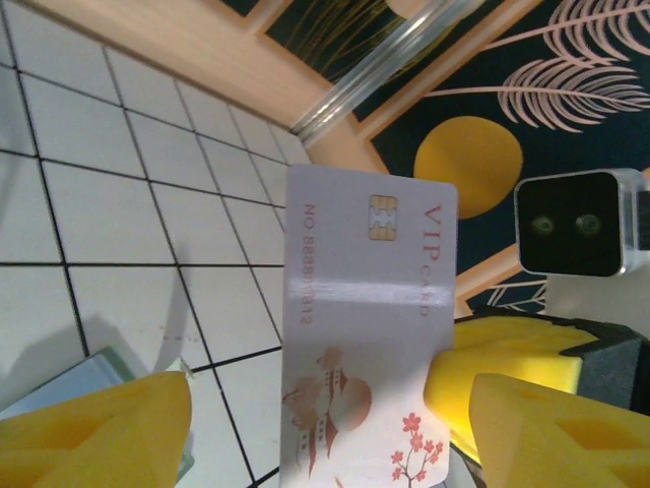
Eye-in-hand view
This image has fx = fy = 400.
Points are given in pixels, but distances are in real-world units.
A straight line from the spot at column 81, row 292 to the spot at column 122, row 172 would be 14.3 cm long.
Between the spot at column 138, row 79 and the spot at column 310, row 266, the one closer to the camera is the spot at column 310, row 266.
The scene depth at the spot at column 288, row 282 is 9.3 cm.
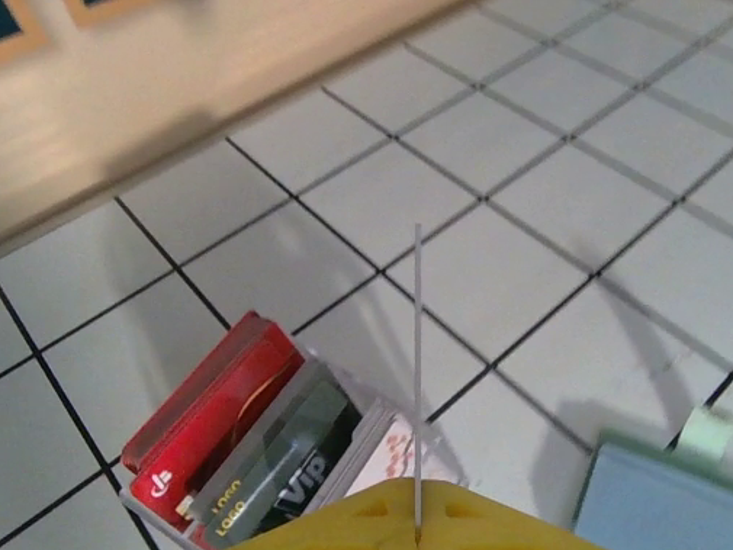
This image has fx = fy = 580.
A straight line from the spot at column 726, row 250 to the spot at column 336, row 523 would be 39.1 cm long.
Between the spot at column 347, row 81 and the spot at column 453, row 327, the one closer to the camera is the spot at column 453, row 327.
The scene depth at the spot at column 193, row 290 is 39.0 cm.
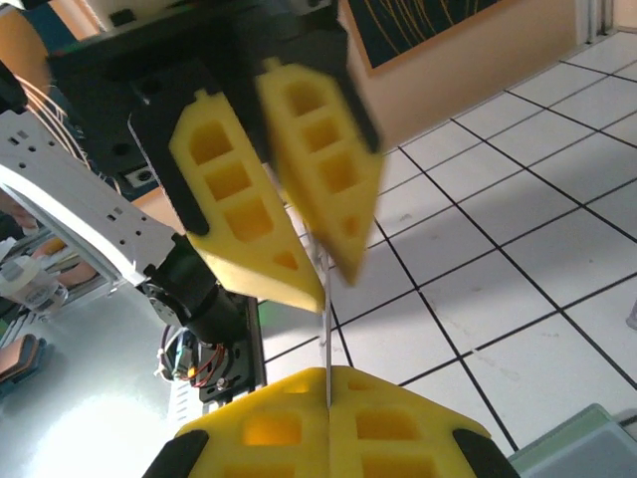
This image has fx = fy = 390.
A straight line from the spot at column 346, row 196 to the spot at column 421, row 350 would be 31.6 cm long.
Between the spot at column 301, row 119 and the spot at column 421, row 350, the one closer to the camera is the spot at column 301, row 119.
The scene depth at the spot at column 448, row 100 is 73.5 cm.
